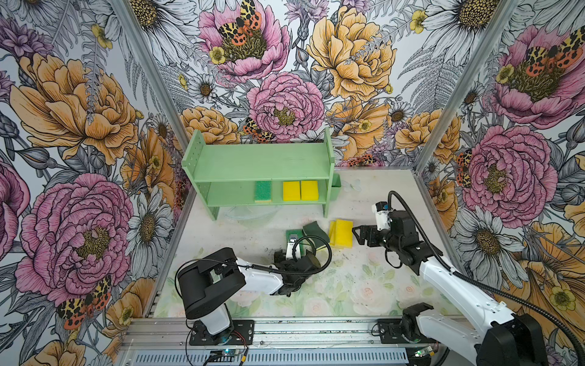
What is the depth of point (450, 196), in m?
1.044
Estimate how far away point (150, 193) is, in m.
0.887
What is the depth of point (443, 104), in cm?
101.3
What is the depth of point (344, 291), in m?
0.841
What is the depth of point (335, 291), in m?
0.838
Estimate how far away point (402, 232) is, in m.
0.641
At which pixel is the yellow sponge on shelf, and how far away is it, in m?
(309, 188), 0.956 m
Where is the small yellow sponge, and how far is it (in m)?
(291, 189), 0.951 m
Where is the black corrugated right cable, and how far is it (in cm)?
(462, 278), 50.5 cm
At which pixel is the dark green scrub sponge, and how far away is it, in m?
(313, 227), 0.962 m
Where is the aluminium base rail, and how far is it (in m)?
(331, 336), 0.746 m
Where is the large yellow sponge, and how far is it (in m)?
(341, 237), 0.916 m
